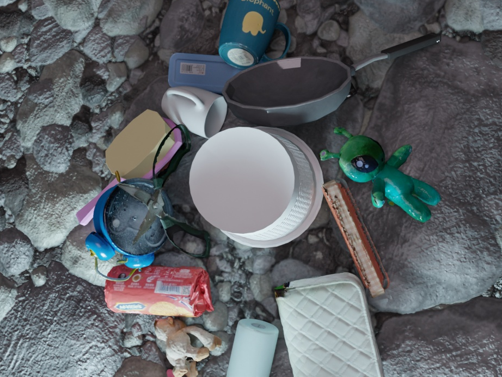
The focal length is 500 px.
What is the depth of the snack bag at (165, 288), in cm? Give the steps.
Endpoints: (103, 290), (211, 294)
Actual size ≈ 17.1 cm
Size in pixels = sqrt((211 - 103)^2 + (294 - 290)^2) = 108 px
Distance from the camera = focal length * actual size / size in pixels = 500 * 17.1 / 108 = 79.2 cm
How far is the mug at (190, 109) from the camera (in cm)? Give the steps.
Endpoints: (161, 99), (224, 120)
Actual size ≈ 10.4 cm
Size in pixels = sqrt((224 - 161)^2 + (120 - 99)^2) = 66 px
Distance from the camera = focal length * actual size / size in pixels = 500 * 10.4 / 66 = 78.8 cm
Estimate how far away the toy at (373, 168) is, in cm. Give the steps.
Endpoints: (319, 156), (440, 196)
Actual size ≈ 19.3 cm
Size in pixels = sqrt((440 - 319)^2 + (196 - 156)^2) = 127 px
Distance from the camera = focal length * actual size / size in pixels = 500 * 19.3 / 127 = 76.0 cm
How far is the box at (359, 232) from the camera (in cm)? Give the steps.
Endpoints: (331, 180), (382, 294)
Actual size ≈ 18.9 cm
Size in pixels = sqrt((382 - 331)^2 + (294 - 180)^2) = 125 px
Distance from the camera = focal length * actual size / size in pixels = 500 * 18.9 / 125 = 75.6 cm
